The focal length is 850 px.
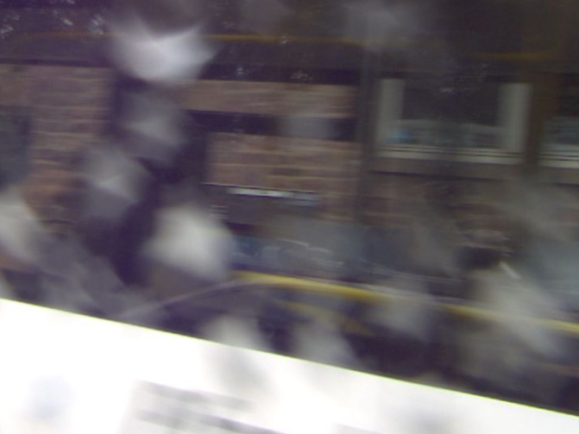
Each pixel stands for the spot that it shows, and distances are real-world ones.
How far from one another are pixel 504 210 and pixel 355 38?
2395mm

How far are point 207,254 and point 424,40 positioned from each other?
2153 mm

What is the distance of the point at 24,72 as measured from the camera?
14.6 feet

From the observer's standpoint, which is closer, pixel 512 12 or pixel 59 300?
pixel 512 12

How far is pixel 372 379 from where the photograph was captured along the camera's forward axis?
14.3ft

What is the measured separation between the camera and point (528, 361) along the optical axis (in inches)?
143

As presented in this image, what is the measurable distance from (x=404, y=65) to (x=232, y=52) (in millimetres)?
810

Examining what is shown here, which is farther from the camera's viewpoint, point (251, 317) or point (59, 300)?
point (59, 300)

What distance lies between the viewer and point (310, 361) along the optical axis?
4355mm

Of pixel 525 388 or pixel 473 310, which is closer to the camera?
pixel 473 310

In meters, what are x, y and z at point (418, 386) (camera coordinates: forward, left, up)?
(4.18, -0.57, -0.75)

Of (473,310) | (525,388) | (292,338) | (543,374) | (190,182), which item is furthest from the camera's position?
(543,374)

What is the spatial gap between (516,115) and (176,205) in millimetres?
816

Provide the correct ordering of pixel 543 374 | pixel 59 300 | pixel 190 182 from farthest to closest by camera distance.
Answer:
pixel 59 300 → pixel 543 374 → pixel 190 182

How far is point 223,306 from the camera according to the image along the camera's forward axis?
2248mm

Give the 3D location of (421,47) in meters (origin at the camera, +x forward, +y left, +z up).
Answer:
(3.61, -0.50, 0.66)

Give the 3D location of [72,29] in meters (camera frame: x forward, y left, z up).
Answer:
(4.33, 1.13, 0.95)

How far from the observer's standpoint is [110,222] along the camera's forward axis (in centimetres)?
221

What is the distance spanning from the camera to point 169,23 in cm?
206

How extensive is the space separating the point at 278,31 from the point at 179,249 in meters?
2.08

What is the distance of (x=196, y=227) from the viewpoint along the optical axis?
2.74 m

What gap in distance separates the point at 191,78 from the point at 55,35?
8.16 ft

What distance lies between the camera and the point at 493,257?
6.23 ft
